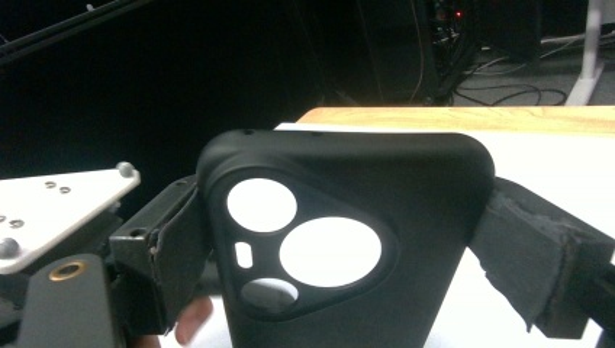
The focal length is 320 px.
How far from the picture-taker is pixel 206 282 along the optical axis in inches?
6.57

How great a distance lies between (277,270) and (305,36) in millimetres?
1496

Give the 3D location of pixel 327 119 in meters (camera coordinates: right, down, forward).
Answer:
(0.041, -0.109, 0.639)

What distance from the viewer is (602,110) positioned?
37.9 cm

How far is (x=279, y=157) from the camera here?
7.7 centimetres

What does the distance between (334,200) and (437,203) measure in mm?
27

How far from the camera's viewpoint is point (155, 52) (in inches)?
39.42

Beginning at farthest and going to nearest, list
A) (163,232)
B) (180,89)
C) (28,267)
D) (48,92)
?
(180,89) > (48,92) > (28,267) > (163,232)

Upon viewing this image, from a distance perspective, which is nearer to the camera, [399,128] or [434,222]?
[434,222]

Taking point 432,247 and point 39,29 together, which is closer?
point 432,247

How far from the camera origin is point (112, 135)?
92.3 cm

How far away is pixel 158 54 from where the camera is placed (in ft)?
3.313

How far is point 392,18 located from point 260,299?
1.505m

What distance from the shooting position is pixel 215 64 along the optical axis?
1.178 meters

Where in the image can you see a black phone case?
(341, 247)

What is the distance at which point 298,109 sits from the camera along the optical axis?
1.562 m

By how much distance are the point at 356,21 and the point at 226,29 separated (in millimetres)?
582

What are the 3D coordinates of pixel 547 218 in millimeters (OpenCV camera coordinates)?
(53, 10, 69)
